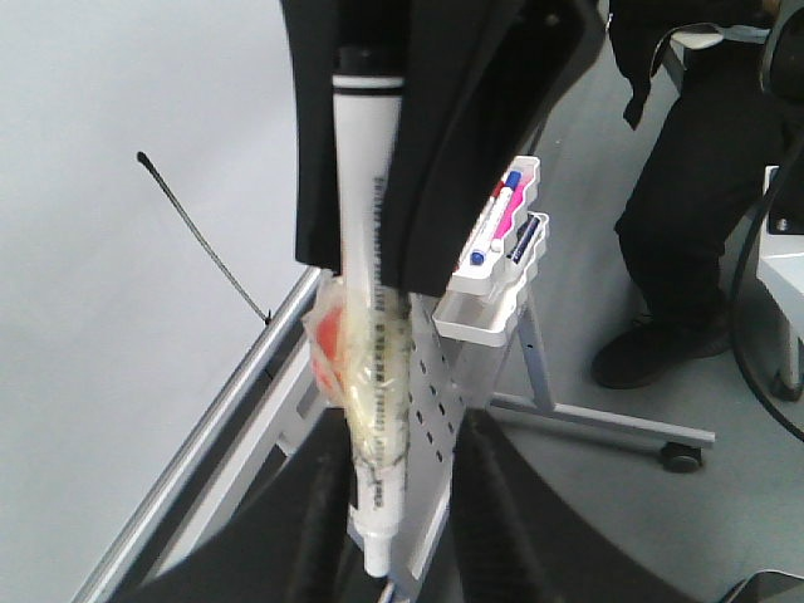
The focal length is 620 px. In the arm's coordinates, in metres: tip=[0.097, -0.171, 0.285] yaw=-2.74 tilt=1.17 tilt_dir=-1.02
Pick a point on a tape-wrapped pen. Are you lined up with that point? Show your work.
Tape-wrapped pen: pixel (367, 165)
Going straight down, the gripper lands at: (400, 452)
Gap right in the picture ≈ 0.013 m (measured in the arm's xy plane; from this camera angle, the point appears left of the landing spot)
Gap up in the picture ≈ 0.008 m
Picture right, in the arm's axes = (cos(yaw), sin(yaw)) = (cos(-2.74), sin(-2.74)) = (-0.920, -0.391)
Picture up, in the arm's axes = (-sin(yaw), cos(yaw)) = (0.391, -0.920)
Move = gap right × picture right + gap up × picture up = 0.013 × (-0.920, -0.391) + 0.008 × (0.391, -0.920) = (-0.009, -0.012) m
New position = tip + move = (0.097, -0.171) + (-0.009, -0.012) = (0.088, -0.183) m
Length of the move = √((-0.009)² + (-0.012)²) = 0.015 m
Lined up (within 0.02 m)? 0.015 < 0.02, so yes
